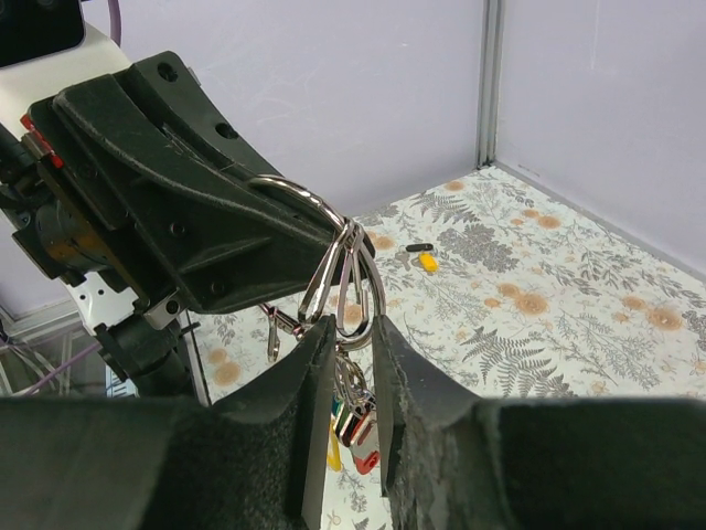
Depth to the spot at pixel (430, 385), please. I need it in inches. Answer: 3.4 inches.
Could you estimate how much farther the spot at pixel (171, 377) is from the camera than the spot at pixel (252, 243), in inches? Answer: 15.7 inches.
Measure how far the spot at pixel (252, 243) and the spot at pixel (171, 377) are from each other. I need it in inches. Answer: 18.6 inches.
